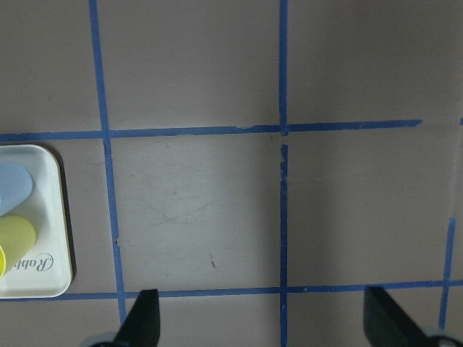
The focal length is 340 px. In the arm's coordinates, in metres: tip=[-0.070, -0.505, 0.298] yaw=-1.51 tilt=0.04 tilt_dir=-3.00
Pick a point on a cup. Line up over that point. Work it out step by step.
Cup: pixel (18, 236)
Spot straight below the gripper: (243, 181)
Offset right in the picture: about -0.301 m
Offset up in the picture: about -0.061 m
Picture right, in the arm's axes = (cos(yaw), sin(yaw)) = (cos(-1.51), sin(-1.51)) = (0.061, -0.998)
Picture up, in the arm's axes = (-sin(yaw), cos(yaw)) = (0.998, 0.061)
Move = offset right * picture right + offset up * picture up = -0.301 * (0.061, -0.998) + (-0.061) * (0.998, 0.061) = (-0.079, 0.297) m
New position = tip + move = (-0.070, -0.505) + (-0.079, 0.297) = (-0.149, -0.208) m
Length of the move = sqrt((-0.079)^2 + 0.297^2) = 0.307 m
Lined up before moving (within 0.02 m)? 0.307 >= 0.02, so no
